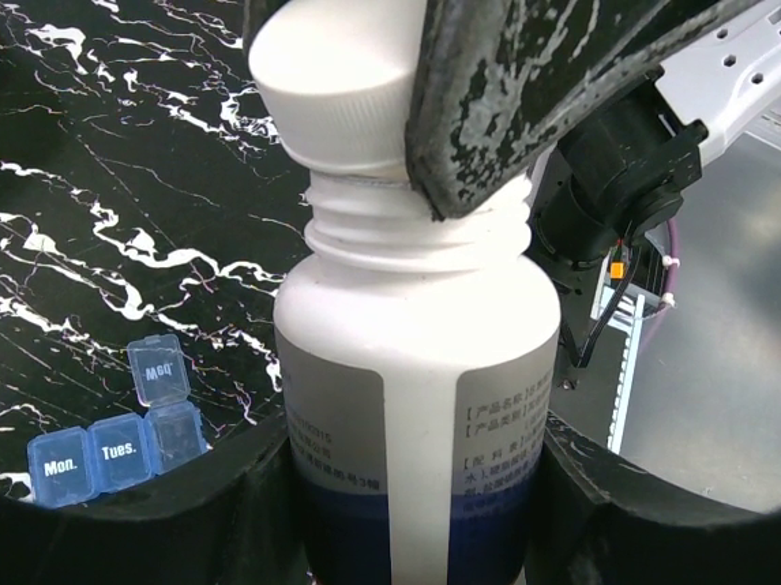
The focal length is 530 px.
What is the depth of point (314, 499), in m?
0.097
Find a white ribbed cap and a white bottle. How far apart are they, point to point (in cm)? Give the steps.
White ribbed cap: pixel (331, 62), depth ≈ 5.9 cm
White bottle: pixel (416, 323), depth ≈ 7.7 cm
Offset across the image ≈ 3.1 cm
Depth offset = 7.7 − 5.9 = 1.8 cm
Total distance = √(offset across the image² + depth offset²) = √(3.1² + 1.8²) = 3.6 cm
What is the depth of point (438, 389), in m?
0.078
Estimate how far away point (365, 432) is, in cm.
8.3
